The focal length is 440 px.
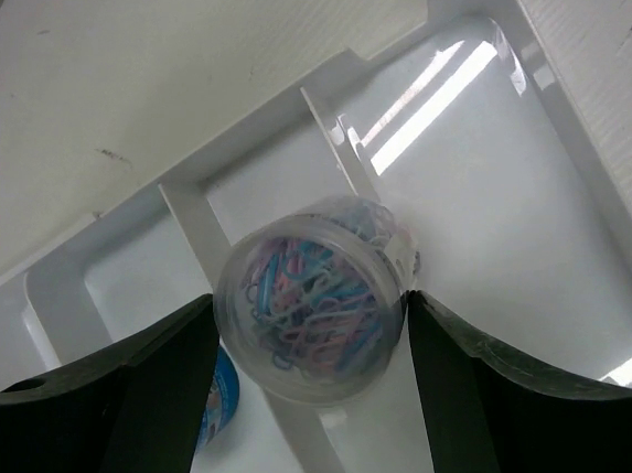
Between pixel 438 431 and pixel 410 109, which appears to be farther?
pixel 410 109

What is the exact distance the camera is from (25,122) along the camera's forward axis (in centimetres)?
27.5

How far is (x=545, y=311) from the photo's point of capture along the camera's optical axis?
0.586 feet

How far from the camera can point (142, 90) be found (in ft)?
0.795

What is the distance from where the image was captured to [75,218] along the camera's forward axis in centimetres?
26.7

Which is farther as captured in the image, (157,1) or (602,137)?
(157,1)

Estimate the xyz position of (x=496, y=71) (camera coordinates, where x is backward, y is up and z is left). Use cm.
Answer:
(-17.7, 6.8, -7.4)

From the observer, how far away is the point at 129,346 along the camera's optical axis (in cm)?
9.7

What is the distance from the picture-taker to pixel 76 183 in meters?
0.265

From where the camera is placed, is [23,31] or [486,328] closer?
[486,328]

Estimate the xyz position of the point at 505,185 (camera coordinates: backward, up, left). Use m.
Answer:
(-0.180, 0.021, -0.079)

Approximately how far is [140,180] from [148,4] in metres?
0.094

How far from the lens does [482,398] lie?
0.077 meters

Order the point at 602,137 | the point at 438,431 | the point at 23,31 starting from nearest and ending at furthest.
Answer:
the point at 438,431 < the point at 602,137 < the point at 23,31

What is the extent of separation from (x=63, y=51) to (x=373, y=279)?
0.243m

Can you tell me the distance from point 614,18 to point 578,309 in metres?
0.114

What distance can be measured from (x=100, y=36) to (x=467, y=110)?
20.6cm

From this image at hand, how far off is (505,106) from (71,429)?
0.181 m

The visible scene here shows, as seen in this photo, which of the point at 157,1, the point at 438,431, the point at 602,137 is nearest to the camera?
the point at 438,431

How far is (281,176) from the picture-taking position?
21.3cm

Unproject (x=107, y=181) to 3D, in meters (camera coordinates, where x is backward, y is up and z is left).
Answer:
(-0.256, 0.032, 0.121)

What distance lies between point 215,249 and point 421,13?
0.142 m

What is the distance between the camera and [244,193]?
221 mm
